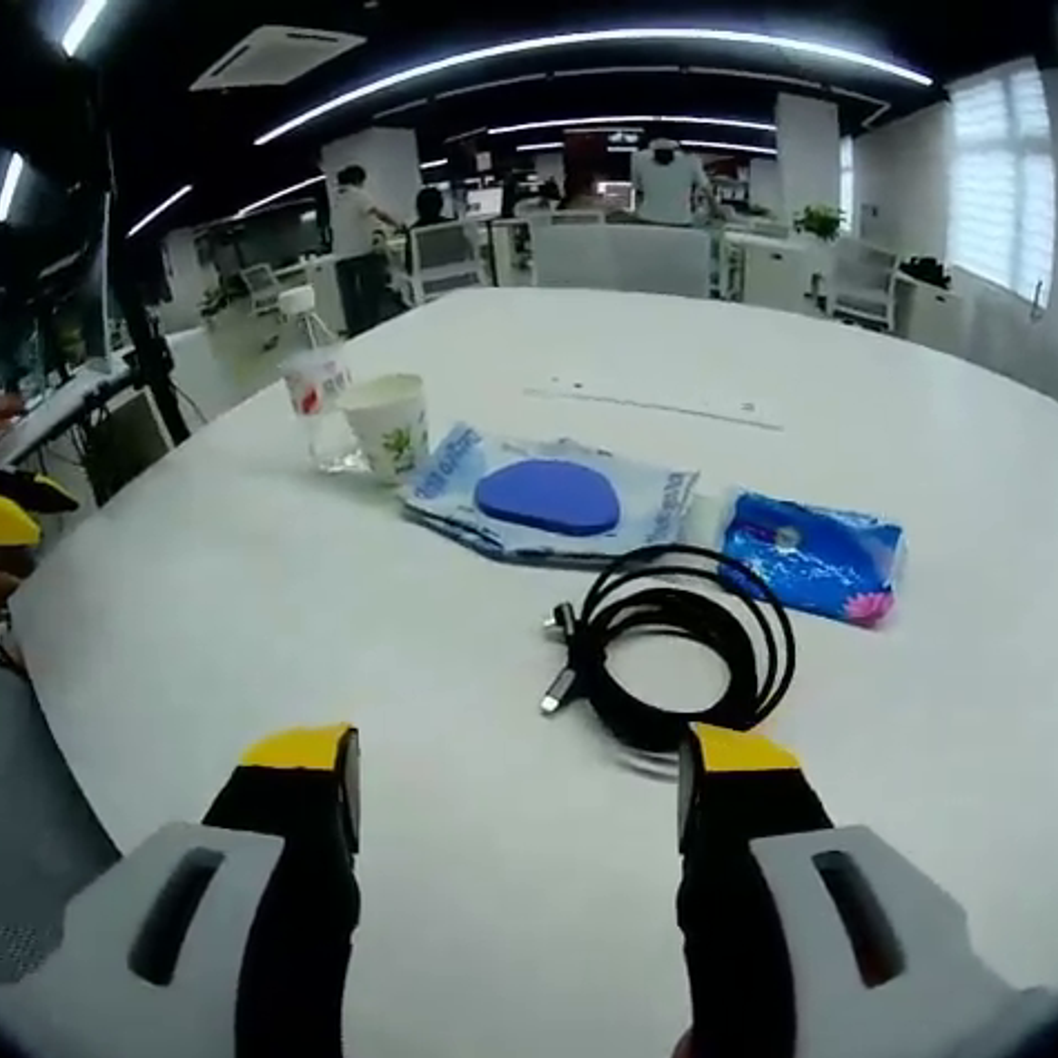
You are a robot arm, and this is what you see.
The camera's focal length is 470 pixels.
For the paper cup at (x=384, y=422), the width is 6.2 centimetres.
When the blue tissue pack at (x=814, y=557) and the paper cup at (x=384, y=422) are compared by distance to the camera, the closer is the blue tissue pack.
